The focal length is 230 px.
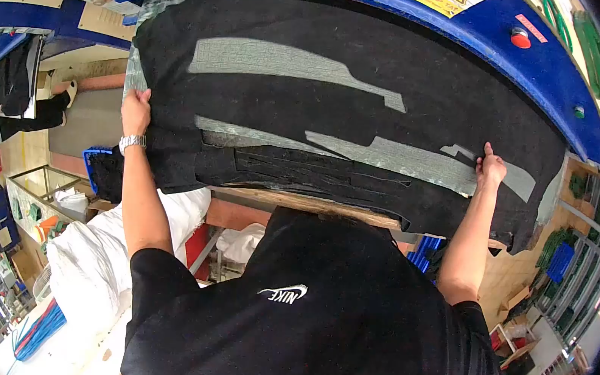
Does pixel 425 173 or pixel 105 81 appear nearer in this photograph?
pixel 425 173

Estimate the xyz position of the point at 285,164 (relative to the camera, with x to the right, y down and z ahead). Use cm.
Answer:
(-3.2, -5.0, 50.3)

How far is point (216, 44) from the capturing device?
1.347 feet

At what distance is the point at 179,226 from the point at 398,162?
1.048m

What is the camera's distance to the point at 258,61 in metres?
0.425

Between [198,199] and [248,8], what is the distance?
1066mm

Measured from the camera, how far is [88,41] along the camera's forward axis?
638mm

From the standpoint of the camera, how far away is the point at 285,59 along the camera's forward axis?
0.424 meters

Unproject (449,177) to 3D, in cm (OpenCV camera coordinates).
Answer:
(37.1, -2.6, 48.9)

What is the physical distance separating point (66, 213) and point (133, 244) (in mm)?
1560

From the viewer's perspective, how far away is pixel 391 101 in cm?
44.4

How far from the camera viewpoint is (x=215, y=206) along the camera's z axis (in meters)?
1.580

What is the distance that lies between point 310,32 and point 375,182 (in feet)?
1.156

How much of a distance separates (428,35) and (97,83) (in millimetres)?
2183

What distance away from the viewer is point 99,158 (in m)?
1.358

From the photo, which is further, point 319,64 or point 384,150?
point 384,150

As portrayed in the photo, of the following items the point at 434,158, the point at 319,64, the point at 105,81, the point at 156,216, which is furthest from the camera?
the point at 105,81

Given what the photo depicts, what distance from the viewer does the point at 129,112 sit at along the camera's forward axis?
368 mm

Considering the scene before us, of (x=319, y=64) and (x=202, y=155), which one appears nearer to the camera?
(x=319, y=64)

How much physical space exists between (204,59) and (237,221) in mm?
1382

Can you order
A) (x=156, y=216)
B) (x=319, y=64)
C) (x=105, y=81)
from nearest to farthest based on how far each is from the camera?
(x=156, y=216) → (x=319, y=64) → (x=105, y=81)

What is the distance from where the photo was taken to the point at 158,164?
49.3 cm

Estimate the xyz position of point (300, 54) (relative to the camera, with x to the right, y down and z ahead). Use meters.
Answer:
(0.007, -0.270, 0.419)
